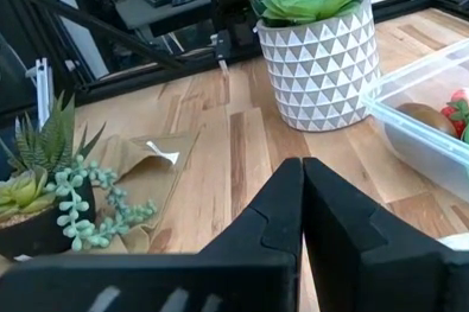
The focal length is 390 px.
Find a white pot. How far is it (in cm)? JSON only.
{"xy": [321, 53], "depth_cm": 39.3}
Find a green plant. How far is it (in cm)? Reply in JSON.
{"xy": [17, 196], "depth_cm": 32.5}
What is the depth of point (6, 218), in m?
0.32
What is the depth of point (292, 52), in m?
0.40
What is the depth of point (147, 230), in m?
0.36
